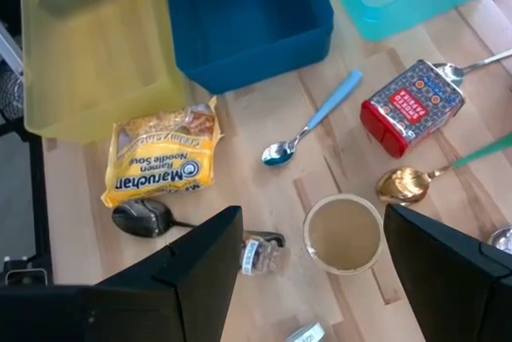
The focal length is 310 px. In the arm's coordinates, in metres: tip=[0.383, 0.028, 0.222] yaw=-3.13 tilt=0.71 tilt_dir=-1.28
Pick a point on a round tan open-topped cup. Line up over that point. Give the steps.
Round tan open-topped cup: pixel (342, 233)
Going straight down, the gripper lands at: (345, 246)
Error right in the image ≈ -0.002 m
Error up in the image ≈ 0.009 m
Image right, in the arm's axes = (cos(yaw), sin(yaw)) = (cos(-3.13), sin(-3.13)) = (-1.000, -0.012)
Image up, in the arm's axes = (-sin(yaw), cos(yaw)) = (0.012, -1.000)
Move = error right * image right + error up * image up = -0.002 * (-1.000, -0.012) + 0.009 * (0.012, -1.000) = (0.002, -0.009) m
Goal = tip + move = (0.383, 0.028) + (0.002, -0.009) = (0.385, 0.019) m
Length of the move = sqrt(0.002^2 + (-0.009)^2) = 0.009 m
Lined up before moving (within 0.02 m)? 0.009 < 0.02, so yes
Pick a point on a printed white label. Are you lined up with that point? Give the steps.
Printed white label: pixel (249, 256)
Going straight down, the gripper lands at: (345, 246)
Error right in the image ≈ -0.097 m
Error up in the image ≈ -0.004 m
Image right, in the arm's axes = (cos(yaw), sin(yaw)) = (cos(-3.13), sin(-3.13)) = (-1.000, -0.012)
Image up, in the arm's axes = (-sin(yaw), cos(yaw)) = (0.012, -1.000)
Move = error right * image right + error up * image up = -0.097 * (-1.000, -0.012) + (-0.004) * (0.012, -1.000) = (0.097, 0.005) m
Goal = tip + move = (0.383, 0.028) + (0.097, 0.005) = (0.480, 0.033) m
Length of the move = sqrt(0.097^2 + 0.005^2) = 0.097 m
Lined up (within 0.02 m)? 0.097 >= 0.02, so no
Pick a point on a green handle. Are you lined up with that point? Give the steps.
Green handle: pixel (464, 161)
Going straight down, the gripper lands at: (345, 246)
Error right in the image ≈ 0.122 m
Error up in the image ≈ 0.094 m
Image right, in the arm's axes = (cos(yaw), sin(yaw)) = (cos(-3.13), sin(-3.13)) = (-1.000, -0.012)
Image up, in the arm's axes = (-sin(yaw), cos(yaw)) = (0.012, -1.000)
Move = error right * image right + error up * image up = 0.122 * (-1.000, -0.012) + 0.094 * (0.012, -1.000) = (-0.121, -0.095) m
Goal = tip + move = (0.383, 0.028) + (-0.121, -0.095) = (0.262, -0.067) m
Length of the move = sqrt((-0.121)^2 + (-0.095)^2) = 0.154 m
Lined up (within 0.02 m)? 0.154 >= 0.02, so no
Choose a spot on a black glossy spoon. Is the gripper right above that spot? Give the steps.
Black glossy spoon: pixel (144, 218)
Going straight down, the gripper lands at: (345, 246)
Error right in the image ≈ -0.227 m
Error up in the image ≈ 0.040 m
Image right, in the arm's axes = (cos(yaw), sin(yaw)) = (cos(-3.13), sin(-3.13)) = (-1.000, -0.012)
Image up, in the arm's axes = (-sin(yaw), cos(yaw)) = (0.012, -1.000)
Move = error right * image right + error up * image up = -0.227 * (-1.000, -0.012) + 0.040 * (0.012, -1.000) = (0.227, -0.037) m
Goal = tip + move = (0.383, 0.028) + (0.227, -0.037) = (0.610, -0.009) m
Length of the move = sqrt(0.227^2 + (-0.037)^2) = 0.230 m
Lined up (within 0.02 m)? 0.230 >= 0.02, so no
